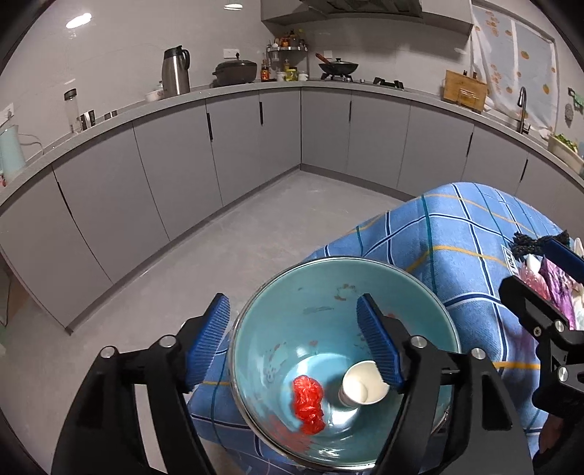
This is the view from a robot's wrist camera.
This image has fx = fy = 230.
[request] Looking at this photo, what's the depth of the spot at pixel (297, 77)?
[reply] 149.4 cm
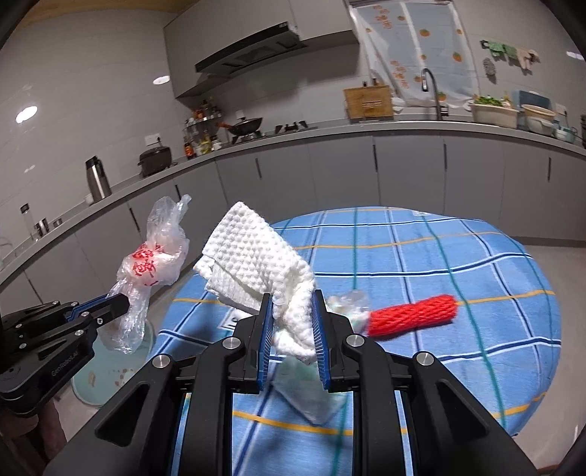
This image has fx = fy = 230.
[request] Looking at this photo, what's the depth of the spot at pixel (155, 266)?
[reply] 17.2 cm
